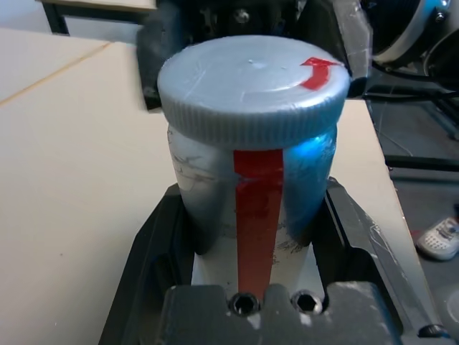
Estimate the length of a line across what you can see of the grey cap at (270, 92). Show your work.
True span ≈ 4.7 cm
Edges: (159, 92), (346, 92)
Span in pixels = 346 - 159 = 187 px
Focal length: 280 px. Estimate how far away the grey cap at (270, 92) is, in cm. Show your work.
Depth = focal length * true span / span in pixels = 280 * 4.7 / 187 = 7.0 cm
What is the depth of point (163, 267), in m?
0.080
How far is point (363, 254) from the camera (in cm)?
7.6
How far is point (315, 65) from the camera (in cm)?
7.6
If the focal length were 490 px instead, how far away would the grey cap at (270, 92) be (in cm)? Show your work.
Depth = focal length * true span / span in pixels = 490 * 4.7 / 187 = 12.3 cm
